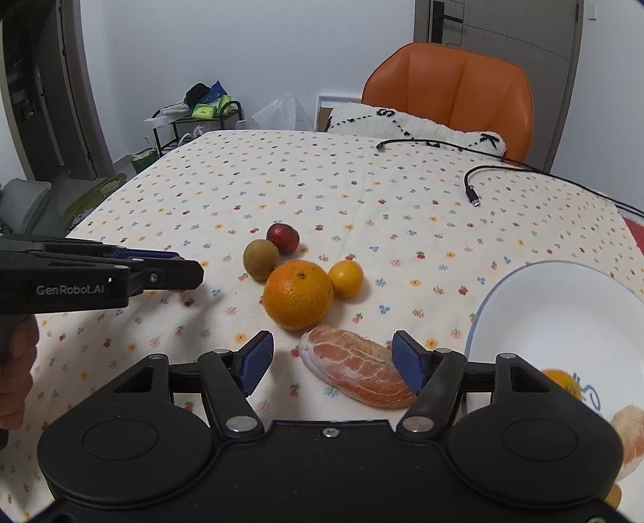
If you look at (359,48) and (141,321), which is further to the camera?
(359,48)

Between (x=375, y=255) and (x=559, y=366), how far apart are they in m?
0.161

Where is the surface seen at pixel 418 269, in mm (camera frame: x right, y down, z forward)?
(66, 3, 221)

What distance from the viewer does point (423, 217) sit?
0.270m

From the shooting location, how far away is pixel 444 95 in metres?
0.687

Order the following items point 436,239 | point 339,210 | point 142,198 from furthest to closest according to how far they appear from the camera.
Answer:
point 142,198, point 339,210, point 436,239

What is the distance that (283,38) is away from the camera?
4.239 feet

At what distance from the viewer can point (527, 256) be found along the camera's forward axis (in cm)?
23.2

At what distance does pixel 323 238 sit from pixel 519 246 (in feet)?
0.592

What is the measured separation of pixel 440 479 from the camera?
40 mm

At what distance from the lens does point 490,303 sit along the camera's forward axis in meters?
0.148

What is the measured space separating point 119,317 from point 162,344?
0.053m

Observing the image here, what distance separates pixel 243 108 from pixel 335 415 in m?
1.925

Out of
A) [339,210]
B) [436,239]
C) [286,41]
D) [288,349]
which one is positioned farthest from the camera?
[286,41]

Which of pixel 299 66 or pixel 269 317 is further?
pixel 299 66

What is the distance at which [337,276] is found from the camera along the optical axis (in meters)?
0.191

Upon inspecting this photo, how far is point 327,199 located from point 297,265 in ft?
0.437

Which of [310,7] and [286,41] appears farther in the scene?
[286,41]

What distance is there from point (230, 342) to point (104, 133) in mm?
2798

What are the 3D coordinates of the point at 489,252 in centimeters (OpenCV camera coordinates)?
(13.6, -1.2, 23.3)

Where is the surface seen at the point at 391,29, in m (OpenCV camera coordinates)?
(0.299, -1.185, 1.142)

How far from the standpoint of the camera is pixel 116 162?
211.1cm

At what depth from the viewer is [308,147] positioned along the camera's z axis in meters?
0.391
